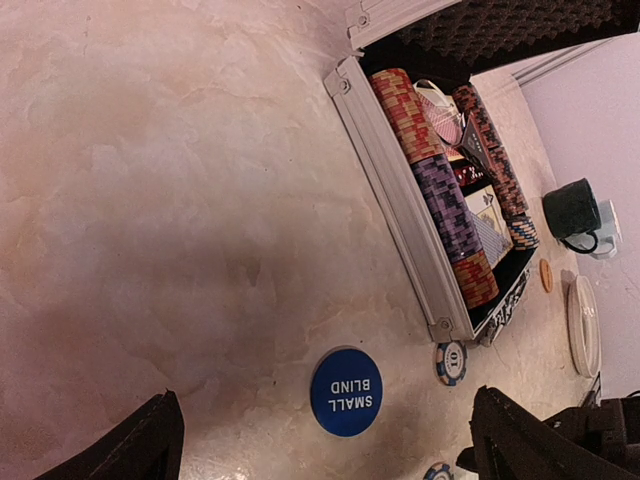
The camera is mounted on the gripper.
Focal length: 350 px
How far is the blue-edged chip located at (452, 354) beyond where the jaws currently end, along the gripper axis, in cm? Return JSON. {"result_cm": 11.6}
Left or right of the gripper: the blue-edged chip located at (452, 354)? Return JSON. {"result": "right"}
